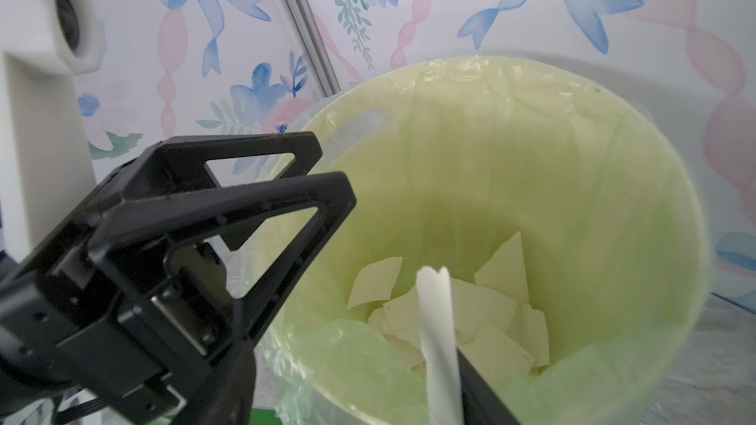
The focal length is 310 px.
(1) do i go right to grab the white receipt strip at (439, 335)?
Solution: Yep
